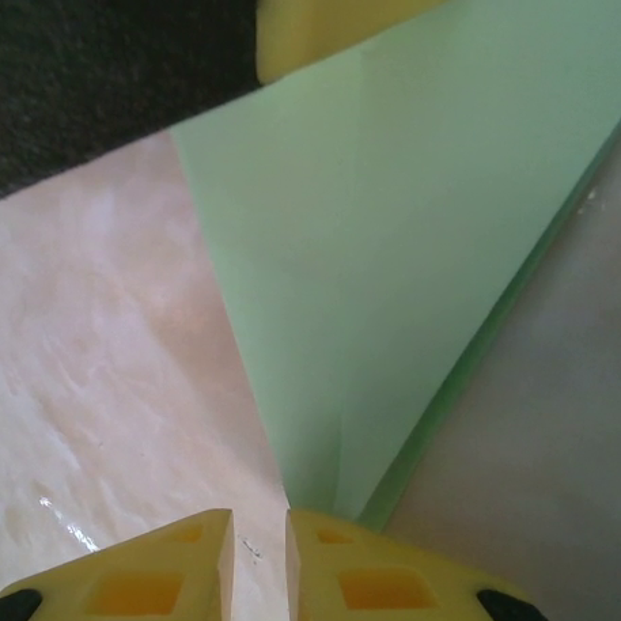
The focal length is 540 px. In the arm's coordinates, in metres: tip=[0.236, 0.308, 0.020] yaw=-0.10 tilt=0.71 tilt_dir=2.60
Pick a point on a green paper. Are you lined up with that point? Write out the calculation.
Green paper: at (374, 193)
Where the gripper would land if it went straight down: (300, 506)
Error right in the image ≈ 0.014 m
Error up in the image ≈ 0.058 m
Image right, in the arm's axes = (cos(yaw), sin(yaw)) = (cos(-0.10), sin(-0.10)) = (0.995, -0.100)
Image up, in the arm's axes = (-sin(yaw), cos(yaw)) = (0.100, 0.995)
Move = error right × image right + error up × image up = 0.014 × (0.995, -0.100) + 0.058 × (0.100, 0.995) = (0.020, 0.056) m
New position = tip + move = (0.236, 0.308) + (0.020, 0.056) = (0.256, 0.364) m
Length of the move = √(0.020² + 0.056²) = 0.059 m
Lined up (within 0.02 m)? 0.059 ≥ 0.02, so no
